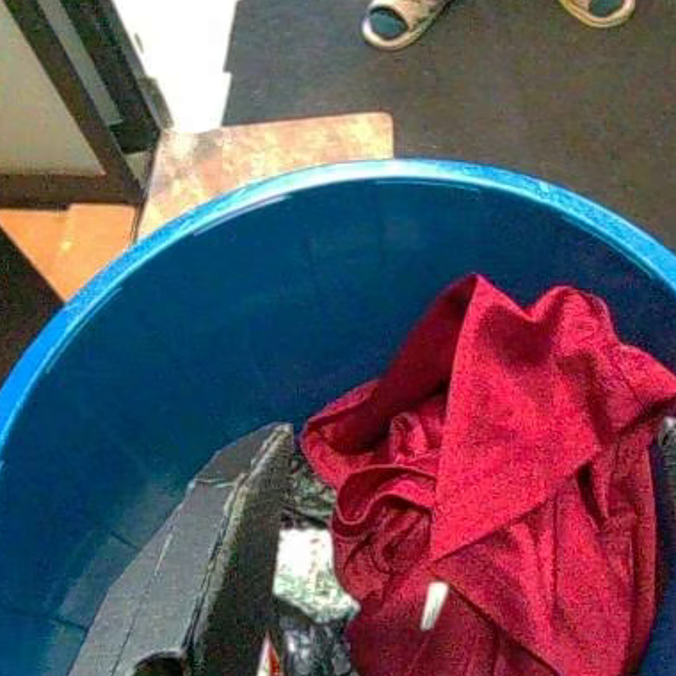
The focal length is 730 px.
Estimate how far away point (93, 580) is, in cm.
33.1
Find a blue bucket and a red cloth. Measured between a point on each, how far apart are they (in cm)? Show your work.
Blue bucket: pixel (274, 297), depth ≈ 38.3 cm
Red cloth: pixel (488, 466), depth ≈ 29.8 cm
Gap in the image plane ≈ 12.5 cm
Depth gap = 38.3 - 29.8 = 8.5 cm
Straight-line distance = √(gap in the image plane² + depth gap²) = √(12.5² + 8.5²) = 15.1 cm
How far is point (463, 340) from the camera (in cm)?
30.6
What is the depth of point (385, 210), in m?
0.35
